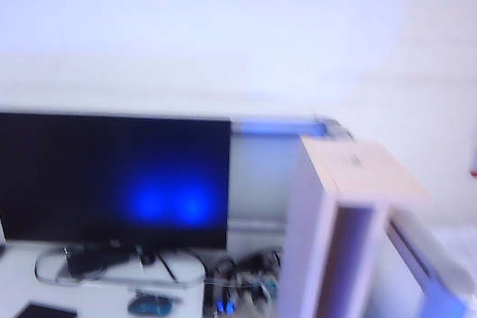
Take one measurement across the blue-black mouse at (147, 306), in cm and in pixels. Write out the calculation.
Real size ≈ 9.5 cm
Edges: (128, 306), (172, 306)
Apparent size = 172 − 128 = 44 px
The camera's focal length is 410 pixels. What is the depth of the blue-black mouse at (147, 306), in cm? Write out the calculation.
Depth = focal length × real size / apparent size = 410 × 9.5 / 44 = 88.5 cm
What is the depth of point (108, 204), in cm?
94.0
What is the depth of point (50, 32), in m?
0.911
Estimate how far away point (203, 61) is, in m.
0.930
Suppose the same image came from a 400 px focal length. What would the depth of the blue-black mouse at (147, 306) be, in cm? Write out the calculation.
Depth = focal length × real size / apparent size = 400 × 9.5 / 44 = 86.4 cm
